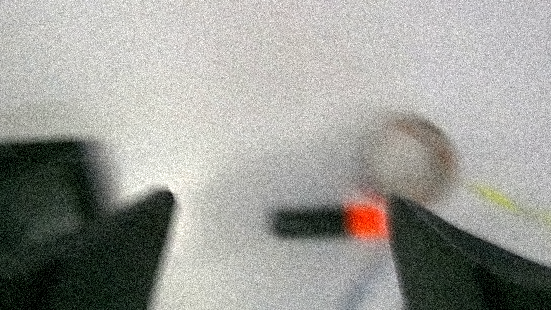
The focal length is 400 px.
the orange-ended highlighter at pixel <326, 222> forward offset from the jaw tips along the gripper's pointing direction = 10.4 cm
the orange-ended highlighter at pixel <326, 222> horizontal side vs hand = right
